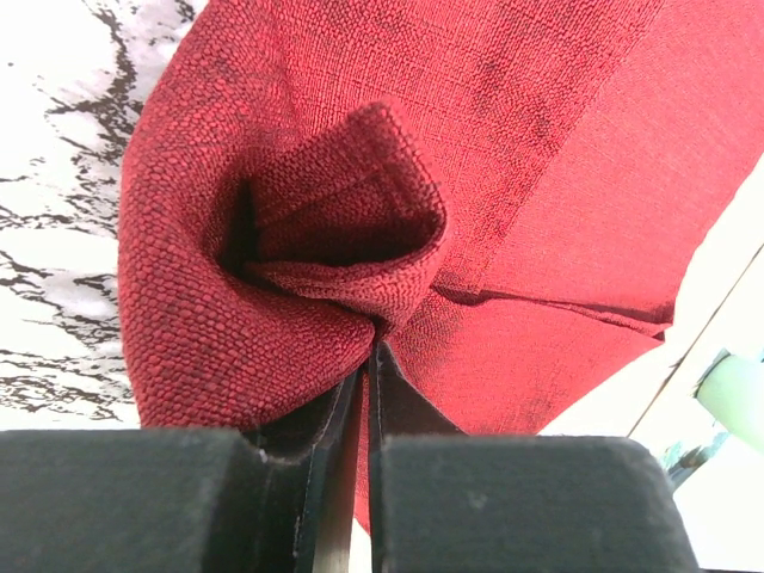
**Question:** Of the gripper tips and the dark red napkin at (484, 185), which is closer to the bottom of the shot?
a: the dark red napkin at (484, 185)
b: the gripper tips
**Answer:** b

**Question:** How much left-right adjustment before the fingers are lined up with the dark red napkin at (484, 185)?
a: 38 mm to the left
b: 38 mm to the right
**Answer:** b

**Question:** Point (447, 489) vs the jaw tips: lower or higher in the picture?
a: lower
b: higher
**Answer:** a

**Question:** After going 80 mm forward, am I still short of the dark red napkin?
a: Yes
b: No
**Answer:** b

